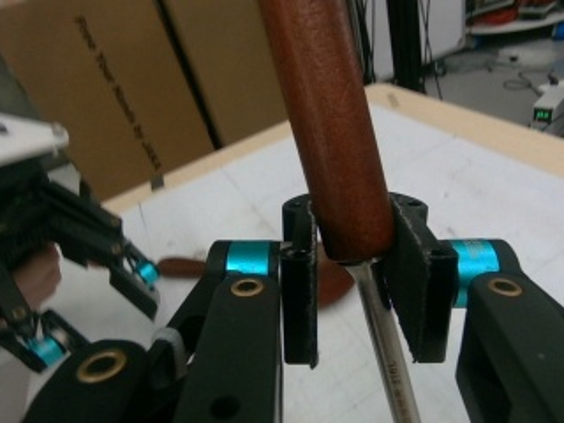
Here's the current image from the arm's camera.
The 3D distance between pixel (18, 133) and pixel (127, 261) comes to 0.101 m.
Pixel (492, 344) lies at roughly 0.059 m from the camera.
The camera's distance to pixel (11, 122) is greater than its distance to pixel (244, 341) by 0.159 m.
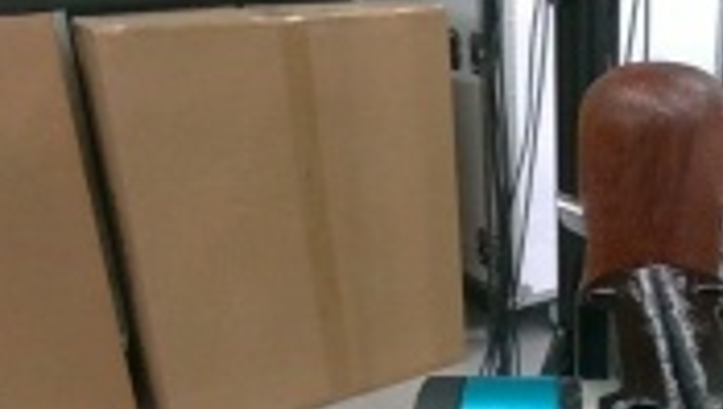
The 3D distance between pixel (526, 406) and pixel (130, 328) comes to 2.180 m.
Pixel (555, 64) lies at roughly 1.523 m from the camera.
The camera's distance to pixel (311, 266) is greater than its distance to pixel (526, 406) by 2.054 m.
